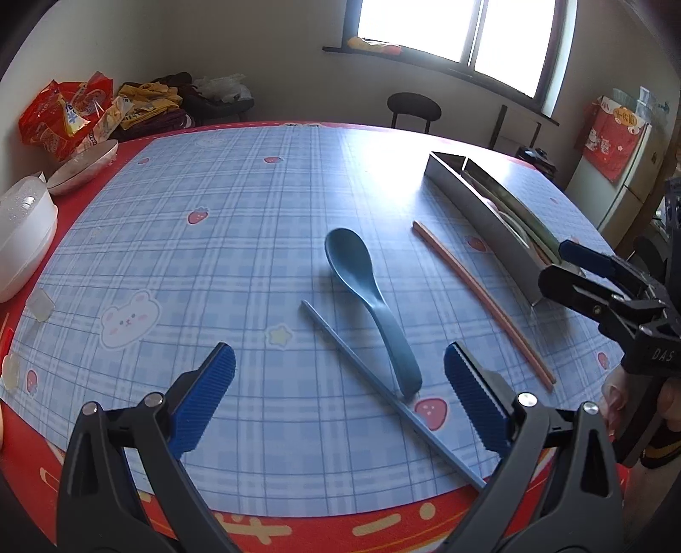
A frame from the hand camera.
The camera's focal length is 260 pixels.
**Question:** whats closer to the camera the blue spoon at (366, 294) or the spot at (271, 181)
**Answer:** The blue spoon at (366, 294) is closest.

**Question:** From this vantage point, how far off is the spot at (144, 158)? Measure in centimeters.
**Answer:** Approximately 36.5 centimeters.

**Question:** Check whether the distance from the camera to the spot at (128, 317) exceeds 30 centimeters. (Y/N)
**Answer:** N

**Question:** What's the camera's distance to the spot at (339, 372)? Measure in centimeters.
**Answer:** Around 16.7 centimeters.

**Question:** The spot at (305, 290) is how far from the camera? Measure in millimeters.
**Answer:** Approximately 210 millimeters.

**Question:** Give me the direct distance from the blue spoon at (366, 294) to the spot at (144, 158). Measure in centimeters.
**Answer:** Around 49.5 centimeters.

